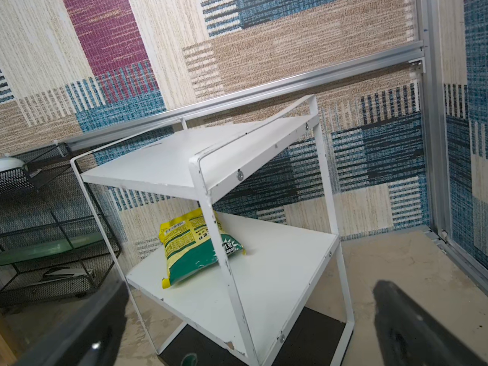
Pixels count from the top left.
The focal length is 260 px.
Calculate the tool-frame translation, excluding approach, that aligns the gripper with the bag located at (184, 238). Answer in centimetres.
11.4 centimetres to the left / 22.9 centimetres down.

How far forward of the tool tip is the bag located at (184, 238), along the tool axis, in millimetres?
264 millimetres.

